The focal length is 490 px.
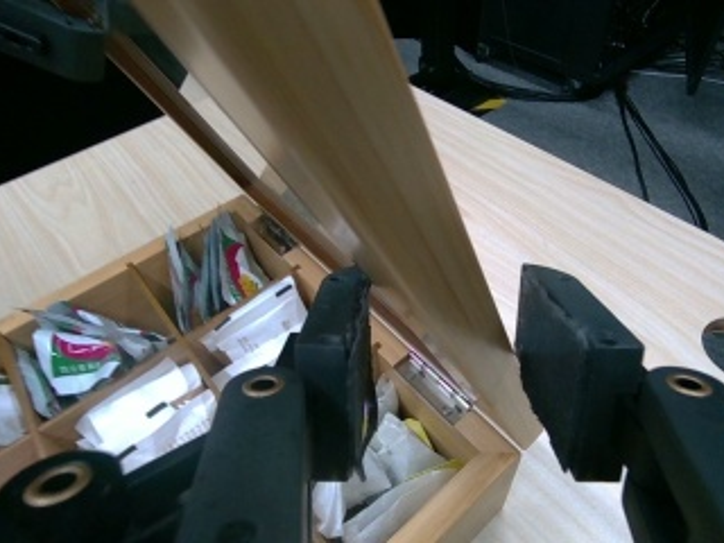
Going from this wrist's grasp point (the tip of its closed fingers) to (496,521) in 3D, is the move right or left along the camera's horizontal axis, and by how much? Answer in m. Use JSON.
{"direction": "right", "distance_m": 0.051}

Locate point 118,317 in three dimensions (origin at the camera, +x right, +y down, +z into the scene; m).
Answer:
(-0.141, 0.027, 0.299)

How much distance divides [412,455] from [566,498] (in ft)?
0.303

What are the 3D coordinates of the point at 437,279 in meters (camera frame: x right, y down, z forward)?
(0.013, 0.001, 0.080)

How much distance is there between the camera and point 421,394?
0.218 metres

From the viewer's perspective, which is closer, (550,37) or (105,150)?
(105,150)

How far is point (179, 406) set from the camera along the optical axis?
241 mm

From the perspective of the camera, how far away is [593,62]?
1494mm

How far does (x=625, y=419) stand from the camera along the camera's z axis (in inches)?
2.70

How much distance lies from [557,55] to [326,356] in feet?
5.798

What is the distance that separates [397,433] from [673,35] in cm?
198.4

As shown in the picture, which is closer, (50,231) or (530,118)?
(50,231)

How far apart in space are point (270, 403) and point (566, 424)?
1.80 inches

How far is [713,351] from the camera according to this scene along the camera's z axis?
0.959ft

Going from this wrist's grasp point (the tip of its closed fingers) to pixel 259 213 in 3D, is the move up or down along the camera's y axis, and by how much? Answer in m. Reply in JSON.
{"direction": "up", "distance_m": 0.042}

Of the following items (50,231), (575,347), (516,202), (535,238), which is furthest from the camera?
(50,231)

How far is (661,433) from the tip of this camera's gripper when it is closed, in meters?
0.058

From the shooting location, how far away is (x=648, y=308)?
31.8 cm

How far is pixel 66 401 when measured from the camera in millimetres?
265

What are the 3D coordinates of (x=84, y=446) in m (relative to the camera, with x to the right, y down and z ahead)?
(-0.129, 0.082, 0.240)

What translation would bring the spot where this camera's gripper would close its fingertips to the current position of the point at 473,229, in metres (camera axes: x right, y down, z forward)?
(0.072, -0.040, 0.274)

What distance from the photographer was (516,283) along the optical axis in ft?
1.130

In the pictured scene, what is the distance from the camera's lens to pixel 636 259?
1.139 ft

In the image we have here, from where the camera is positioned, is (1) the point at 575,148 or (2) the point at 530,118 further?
(2) the point at 530,118

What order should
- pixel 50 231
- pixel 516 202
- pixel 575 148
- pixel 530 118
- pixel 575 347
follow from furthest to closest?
1. pixel 530 118
2. pixel 575 148
3. pixel 50 231
4. pixel 516 202
5. pixel 575 347

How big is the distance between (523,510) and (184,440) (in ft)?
0.562

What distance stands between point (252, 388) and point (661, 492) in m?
0.057
